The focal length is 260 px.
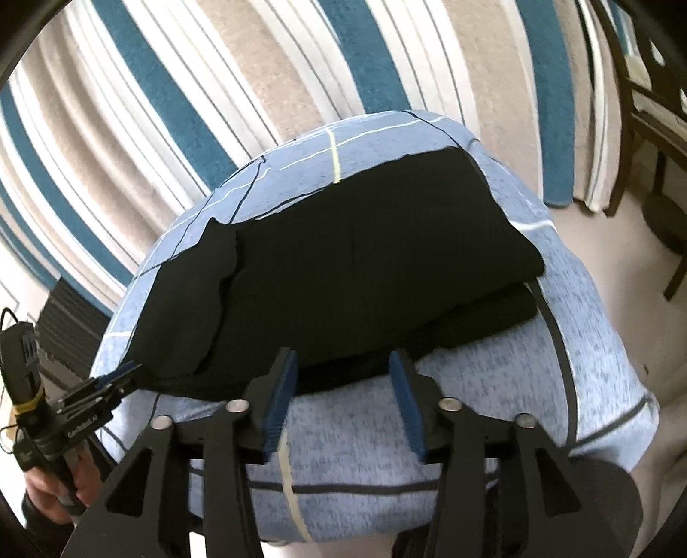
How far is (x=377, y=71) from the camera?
1.287 ft

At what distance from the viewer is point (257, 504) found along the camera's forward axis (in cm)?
11.3

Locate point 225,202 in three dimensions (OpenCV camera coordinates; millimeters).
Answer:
(-210, -156, 432)

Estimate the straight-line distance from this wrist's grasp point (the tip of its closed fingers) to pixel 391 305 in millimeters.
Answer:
37

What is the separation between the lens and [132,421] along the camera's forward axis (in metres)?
0.190

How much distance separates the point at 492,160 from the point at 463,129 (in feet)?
0.361

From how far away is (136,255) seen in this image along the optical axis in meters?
0.742

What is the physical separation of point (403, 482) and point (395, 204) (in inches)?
6.86

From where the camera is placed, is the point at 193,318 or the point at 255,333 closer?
the point at 255,333

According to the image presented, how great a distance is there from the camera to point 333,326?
5.68 inches

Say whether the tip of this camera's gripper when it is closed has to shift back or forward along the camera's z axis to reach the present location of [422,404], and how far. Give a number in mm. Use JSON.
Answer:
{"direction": "back", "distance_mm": 53}

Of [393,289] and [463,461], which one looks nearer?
[463,461]

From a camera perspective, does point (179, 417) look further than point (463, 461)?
Yes

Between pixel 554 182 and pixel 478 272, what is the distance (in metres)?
0.730

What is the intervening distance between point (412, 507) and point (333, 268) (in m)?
0.145

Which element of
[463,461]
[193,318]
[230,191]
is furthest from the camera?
[230,191]

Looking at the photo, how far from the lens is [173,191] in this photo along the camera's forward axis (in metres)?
0.610

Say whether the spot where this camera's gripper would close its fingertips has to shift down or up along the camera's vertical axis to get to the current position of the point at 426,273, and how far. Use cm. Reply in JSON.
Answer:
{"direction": "up", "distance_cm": 4.4}

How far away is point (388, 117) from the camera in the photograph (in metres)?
0.417

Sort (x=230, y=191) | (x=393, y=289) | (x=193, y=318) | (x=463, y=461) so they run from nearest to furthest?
1. (x=463, y=461)
2. (x=393, y=289)
3. (x=193, y=318)
4. (x=230, y=191)

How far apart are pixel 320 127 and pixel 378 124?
0.148 m

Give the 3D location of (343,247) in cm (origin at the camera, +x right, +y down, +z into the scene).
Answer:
(0.2, -2.7, 17.7)

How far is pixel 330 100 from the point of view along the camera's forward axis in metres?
0.470

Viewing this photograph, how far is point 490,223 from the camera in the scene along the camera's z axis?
137 mm

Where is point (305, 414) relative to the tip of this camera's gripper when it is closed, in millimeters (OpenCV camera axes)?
(-21, 35, 8)

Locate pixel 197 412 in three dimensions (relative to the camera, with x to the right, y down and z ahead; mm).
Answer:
(-109, 94, 163)

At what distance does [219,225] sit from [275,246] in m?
0.144
